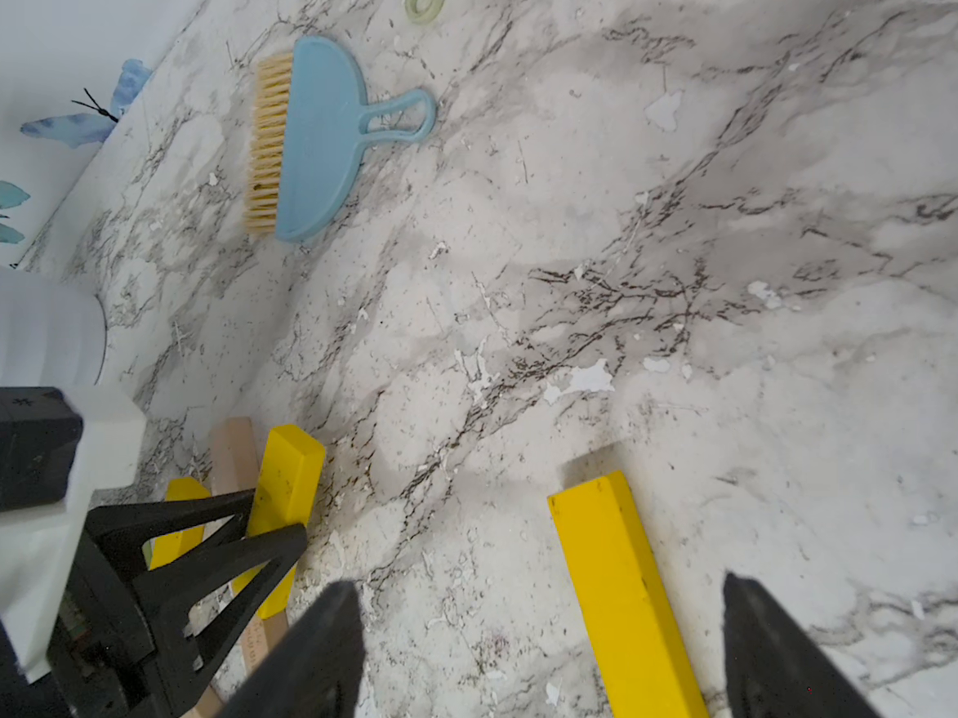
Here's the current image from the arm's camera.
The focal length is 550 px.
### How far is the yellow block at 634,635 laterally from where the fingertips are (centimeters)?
right 3.7 centimeters

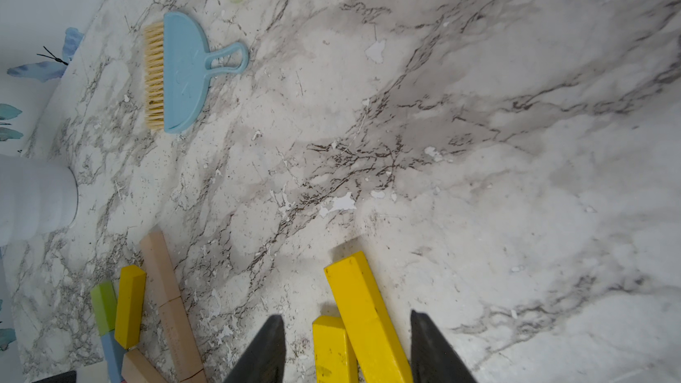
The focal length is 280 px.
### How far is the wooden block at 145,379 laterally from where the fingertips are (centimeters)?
left 23.2 centimeters

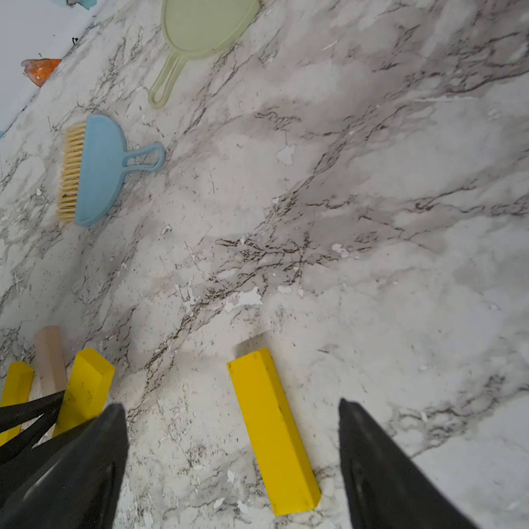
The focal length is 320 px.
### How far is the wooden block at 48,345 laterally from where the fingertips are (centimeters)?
left 19.2 centimeters

